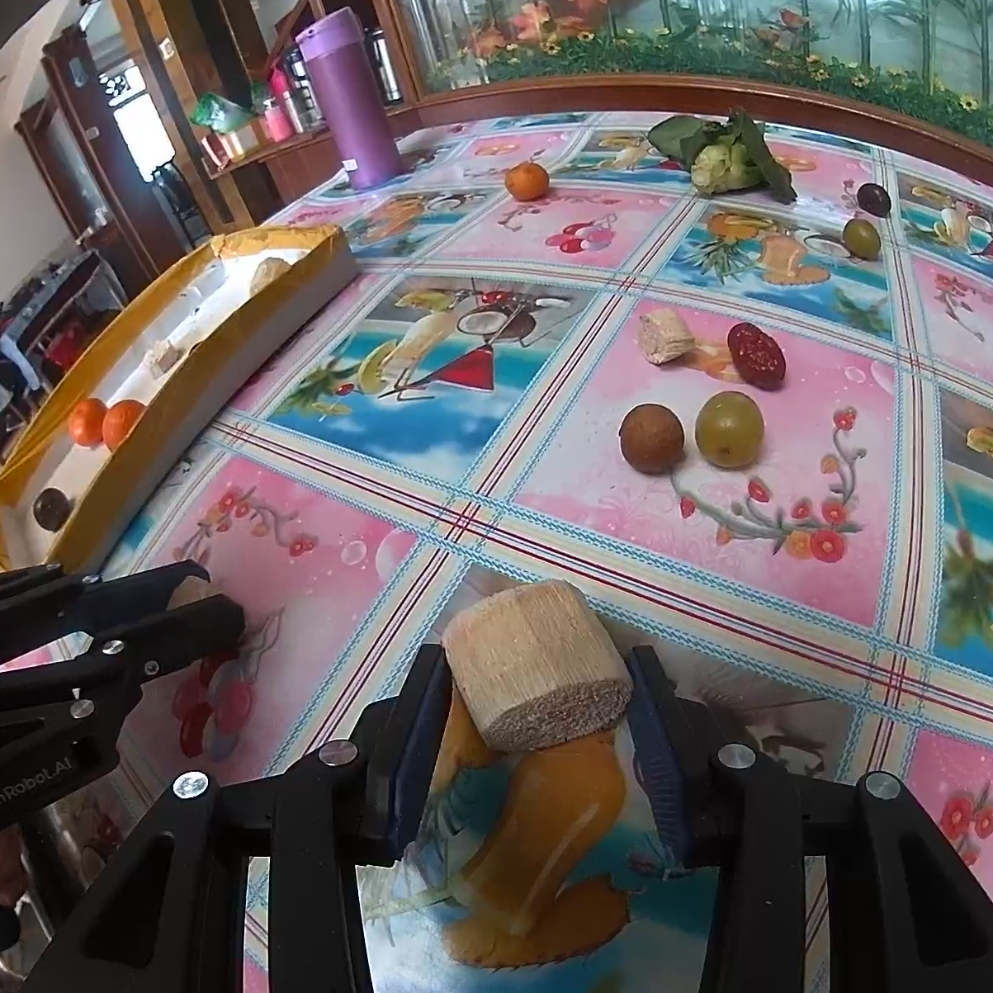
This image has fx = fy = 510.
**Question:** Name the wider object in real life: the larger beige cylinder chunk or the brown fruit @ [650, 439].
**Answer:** larger beige cylinder chunk

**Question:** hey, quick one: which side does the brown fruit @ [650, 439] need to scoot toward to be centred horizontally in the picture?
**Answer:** left

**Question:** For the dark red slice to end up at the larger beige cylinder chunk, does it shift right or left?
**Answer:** left

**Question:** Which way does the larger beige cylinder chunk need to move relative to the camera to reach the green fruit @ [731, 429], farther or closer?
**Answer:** farther

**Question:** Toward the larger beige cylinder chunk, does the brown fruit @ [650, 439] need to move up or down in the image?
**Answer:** down

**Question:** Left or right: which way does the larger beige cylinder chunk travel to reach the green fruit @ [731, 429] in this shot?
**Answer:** right

